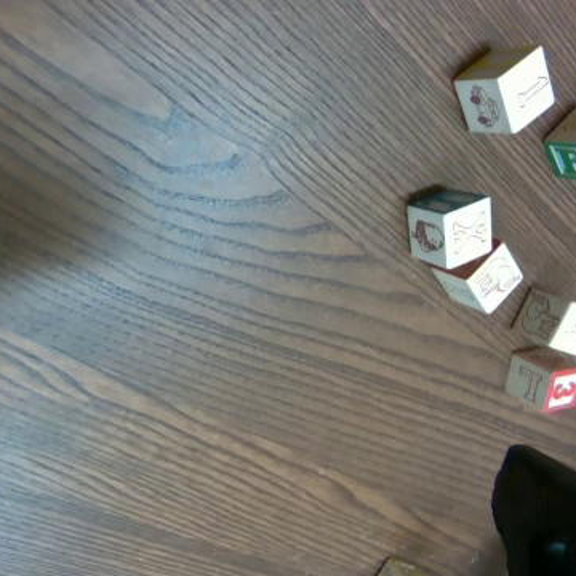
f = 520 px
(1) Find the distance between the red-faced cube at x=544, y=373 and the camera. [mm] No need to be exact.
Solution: 329
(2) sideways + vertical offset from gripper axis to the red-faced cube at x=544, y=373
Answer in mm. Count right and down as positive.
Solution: +209, +120
